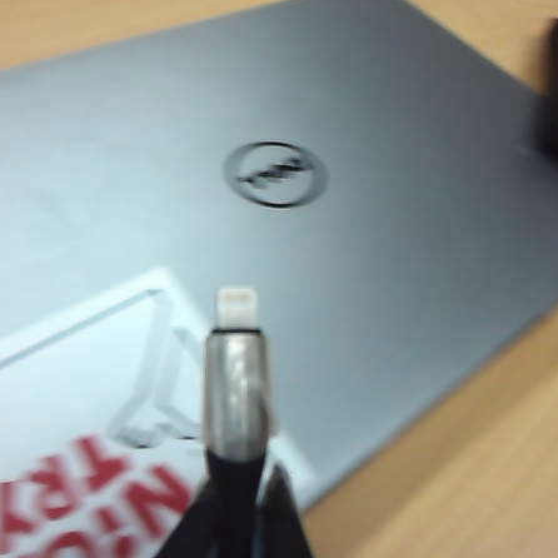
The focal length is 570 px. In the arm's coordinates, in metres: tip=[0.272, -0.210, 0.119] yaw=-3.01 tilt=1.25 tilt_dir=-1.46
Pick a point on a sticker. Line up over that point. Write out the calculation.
Sticker: at (78, 457)
Where the gripper would land: (245, 486)
Error right in the image ≈ -0.048 m
Error up in the image ≈ 0.029 m
Image right, in the arm's axes = (cos(yaw), sin(yaw)) = (cos(-3.01), sin(-3.01)) = (-0.991, -0.131)
Image up, in the arm's axes = (-sin(yaw), cos(yaw)) = (0.131, -0.991)
Move = error right × image right + error up × image up = -0.048 × (-0.991, -0.131) + 0.029 × (0.131, -0.991) = (0.051, -0.022) m
Goal = tip + move = (0.272, -0.210) + (0.051, -0.022) = (0.323, -0.232) m
Length of the move = √(0.051² + (-0.022)²) = 0.056 m
Already lined up (within 0.02 m)? 0.056 ≥ 0.02, so no
